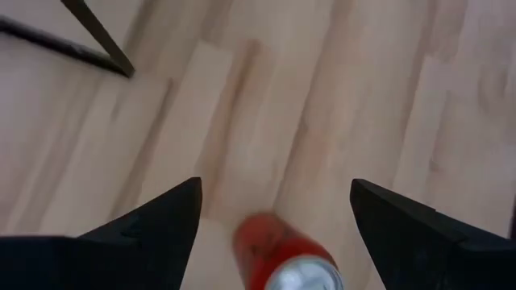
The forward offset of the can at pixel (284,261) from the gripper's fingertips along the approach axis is 0.032 m.
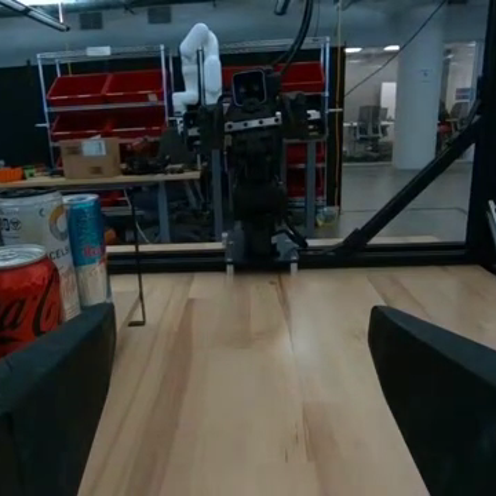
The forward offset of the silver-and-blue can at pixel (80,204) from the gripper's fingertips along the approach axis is 0.357 m.
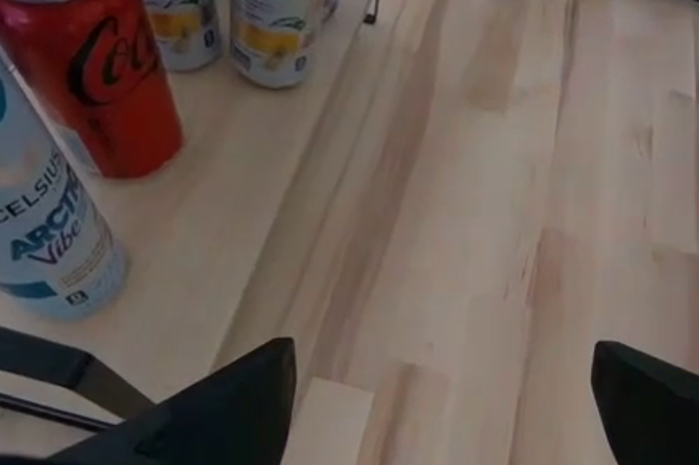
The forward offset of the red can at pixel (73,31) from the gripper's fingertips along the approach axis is 0.151 m.
